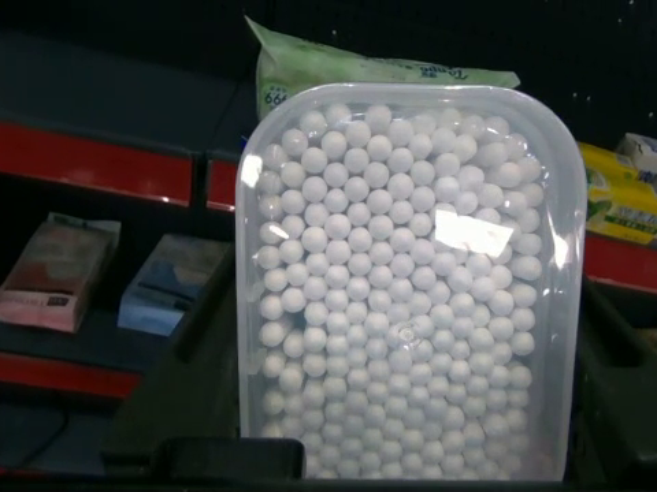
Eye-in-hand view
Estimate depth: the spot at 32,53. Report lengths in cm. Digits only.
42.0

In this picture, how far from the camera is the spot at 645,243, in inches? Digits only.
14.5

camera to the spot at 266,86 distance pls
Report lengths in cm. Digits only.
29.3

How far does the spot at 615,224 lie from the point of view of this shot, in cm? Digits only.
36.0

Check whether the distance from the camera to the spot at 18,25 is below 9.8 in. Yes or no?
No

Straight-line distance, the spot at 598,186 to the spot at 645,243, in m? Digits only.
0.075

